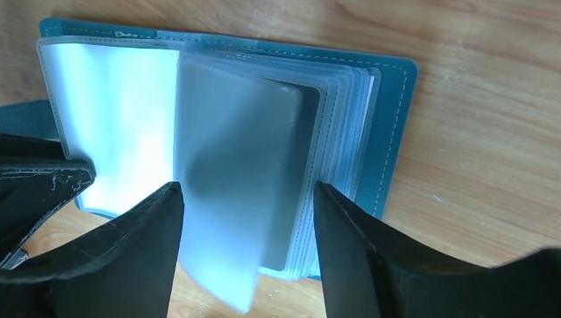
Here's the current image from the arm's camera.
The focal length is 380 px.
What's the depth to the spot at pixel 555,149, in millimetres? 138 millimetres
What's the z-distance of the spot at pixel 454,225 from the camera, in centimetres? 15.8 centimetres
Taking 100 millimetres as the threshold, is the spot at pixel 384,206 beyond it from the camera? yes
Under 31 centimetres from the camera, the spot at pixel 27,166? yes
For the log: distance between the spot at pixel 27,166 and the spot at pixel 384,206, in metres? 0.148 metres
